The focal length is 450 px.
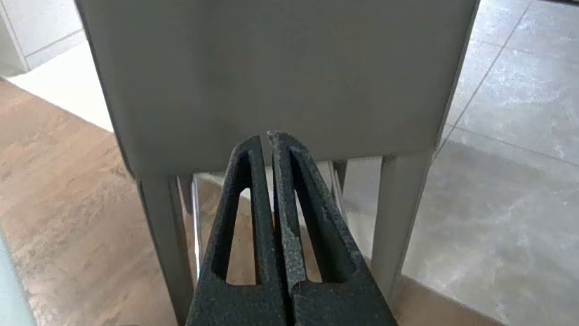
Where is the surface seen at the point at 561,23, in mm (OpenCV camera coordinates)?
(1071, -554, 1915)

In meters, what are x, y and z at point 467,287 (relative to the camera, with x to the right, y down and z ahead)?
(0.384, 0.270, 1.033)

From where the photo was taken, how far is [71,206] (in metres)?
1.19

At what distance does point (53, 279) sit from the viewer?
1.01 m

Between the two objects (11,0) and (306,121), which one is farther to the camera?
(11,0)

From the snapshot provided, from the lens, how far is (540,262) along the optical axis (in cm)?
108.1

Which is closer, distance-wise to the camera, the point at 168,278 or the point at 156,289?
the point at 168,278

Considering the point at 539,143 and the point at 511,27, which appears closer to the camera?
the point at 539,143

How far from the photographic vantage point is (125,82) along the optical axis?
444mm

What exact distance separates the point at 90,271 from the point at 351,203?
0.67m

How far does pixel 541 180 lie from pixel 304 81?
104.1 cm

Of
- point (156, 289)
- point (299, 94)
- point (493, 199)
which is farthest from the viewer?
point (493, 199)

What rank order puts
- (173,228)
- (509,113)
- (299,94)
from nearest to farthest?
(299,94) < (173,228) < (509,113)

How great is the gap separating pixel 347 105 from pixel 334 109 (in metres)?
0.01

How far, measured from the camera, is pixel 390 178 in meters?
0.61

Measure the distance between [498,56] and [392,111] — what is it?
4.695 ft

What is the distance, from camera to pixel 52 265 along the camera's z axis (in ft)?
3.43

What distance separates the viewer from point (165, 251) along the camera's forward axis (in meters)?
0.63

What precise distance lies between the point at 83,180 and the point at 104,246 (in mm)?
268

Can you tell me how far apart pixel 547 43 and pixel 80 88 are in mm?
1764

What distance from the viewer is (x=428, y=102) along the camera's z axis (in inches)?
20.14

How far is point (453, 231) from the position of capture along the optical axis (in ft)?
3.76

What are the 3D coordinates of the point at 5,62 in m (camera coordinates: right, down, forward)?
(-1.170, -0.414, 1.737)
